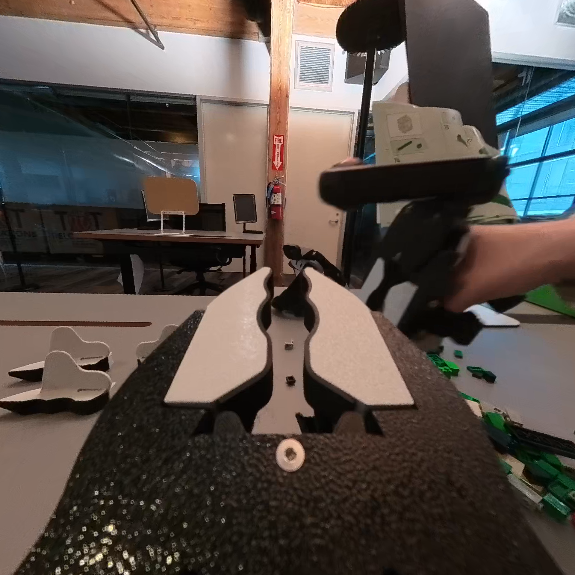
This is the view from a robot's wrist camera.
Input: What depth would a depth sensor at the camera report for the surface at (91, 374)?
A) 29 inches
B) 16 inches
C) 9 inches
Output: C) 9 inches
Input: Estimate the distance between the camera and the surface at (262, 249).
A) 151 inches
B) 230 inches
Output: A) 151 inches
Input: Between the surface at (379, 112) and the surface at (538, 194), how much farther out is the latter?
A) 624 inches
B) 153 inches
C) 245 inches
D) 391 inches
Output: B) 153 inches
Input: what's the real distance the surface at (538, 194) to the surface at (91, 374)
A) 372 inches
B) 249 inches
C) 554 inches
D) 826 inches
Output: B) 249 inches
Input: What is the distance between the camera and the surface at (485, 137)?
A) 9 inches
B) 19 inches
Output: B) 19 inches
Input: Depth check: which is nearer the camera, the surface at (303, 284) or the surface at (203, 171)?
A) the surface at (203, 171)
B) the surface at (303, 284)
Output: B) the surface at (303, 284)
